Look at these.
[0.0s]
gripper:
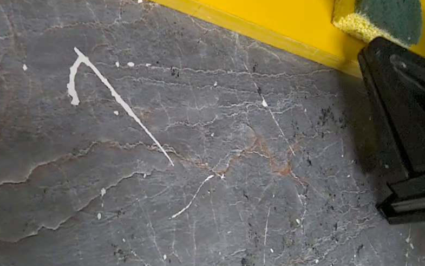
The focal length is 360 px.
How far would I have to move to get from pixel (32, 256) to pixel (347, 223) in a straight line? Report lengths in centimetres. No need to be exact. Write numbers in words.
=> twenty centimetres
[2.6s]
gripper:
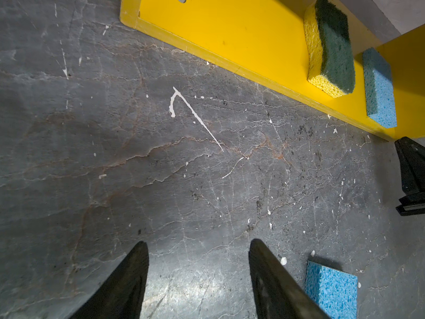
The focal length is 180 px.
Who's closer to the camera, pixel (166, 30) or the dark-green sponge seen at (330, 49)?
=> pixel (166, 30)
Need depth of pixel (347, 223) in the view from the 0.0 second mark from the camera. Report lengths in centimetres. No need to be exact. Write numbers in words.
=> twenty-five centimetres
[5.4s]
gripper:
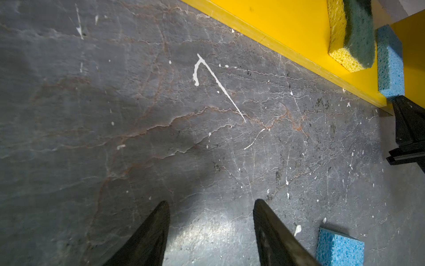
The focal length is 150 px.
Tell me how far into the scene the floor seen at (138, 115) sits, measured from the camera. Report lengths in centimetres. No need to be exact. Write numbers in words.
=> ten centimetres
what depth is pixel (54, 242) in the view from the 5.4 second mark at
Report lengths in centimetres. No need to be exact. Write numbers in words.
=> eight centimetres
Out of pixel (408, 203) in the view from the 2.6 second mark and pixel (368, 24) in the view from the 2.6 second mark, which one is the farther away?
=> pixel (368, 24) in the view from the 2.6 second mark
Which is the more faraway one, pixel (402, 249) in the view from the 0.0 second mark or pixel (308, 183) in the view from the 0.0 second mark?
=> pixel (402, 249) in the view from the 0.0 second mark
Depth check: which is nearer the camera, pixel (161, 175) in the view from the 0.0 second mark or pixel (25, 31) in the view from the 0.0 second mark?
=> pixel (25, 31) in the view from the 0.0 second mark
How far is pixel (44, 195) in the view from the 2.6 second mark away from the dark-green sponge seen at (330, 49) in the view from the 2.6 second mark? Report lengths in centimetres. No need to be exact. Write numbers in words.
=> thirty-one centimetres
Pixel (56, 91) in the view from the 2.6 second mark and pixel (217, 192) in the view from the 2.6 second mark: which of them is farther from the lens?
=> pixel (217, 192) in the view from the 2.6 second mark
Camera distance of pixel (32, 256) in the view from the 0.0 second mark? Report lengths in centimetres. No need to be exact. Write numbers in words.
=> thirteen centimetres
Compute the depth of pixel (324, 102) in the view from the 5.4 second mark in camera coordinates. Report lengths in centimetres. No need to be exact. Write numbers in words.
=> twenty centimetres
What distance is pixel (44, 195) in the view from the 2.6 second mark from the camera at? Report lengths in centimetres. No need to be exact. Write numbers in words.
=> ten centimetres
